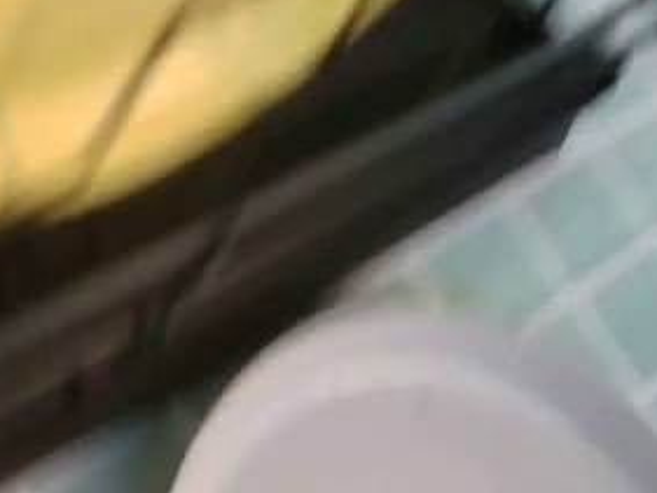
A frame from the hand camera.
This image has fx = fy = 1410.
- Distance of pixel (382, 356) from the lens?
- about 15.7 in
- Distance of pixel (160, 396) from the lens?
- about 14.7 in
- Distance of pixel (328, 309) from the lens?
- about 16.3 in
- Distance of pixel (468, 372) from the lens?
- about 16.3 in
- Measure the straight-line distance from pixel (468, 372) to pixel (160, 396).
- about 3.7 in
